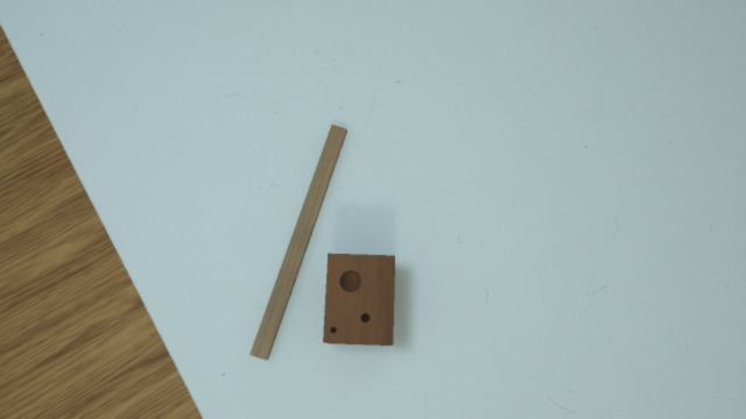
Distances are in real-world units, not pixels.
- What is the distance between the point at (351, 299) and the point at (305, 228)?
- 8.9 centimeters
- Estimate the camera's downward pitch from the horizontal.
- 75 degrees
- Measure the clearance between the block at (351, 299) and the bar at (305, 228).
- 2.6 centimeters
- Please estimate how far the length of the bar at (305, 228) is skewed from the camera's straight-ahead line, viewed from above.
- 19 degrees
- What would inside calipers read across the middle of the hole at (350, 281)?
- 1.6 centimeters
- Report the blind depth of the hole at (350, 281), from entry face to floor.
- 1.0 centimeters
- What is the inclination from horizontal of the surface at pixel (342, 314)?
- 0 degrees
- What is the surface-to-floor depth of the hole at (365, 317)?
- 1.3 centimeters
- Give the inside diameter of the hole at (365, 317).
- 0.7 centimeters
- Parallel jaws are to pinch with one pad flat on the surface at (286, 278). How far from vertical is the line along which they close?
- 1 degree
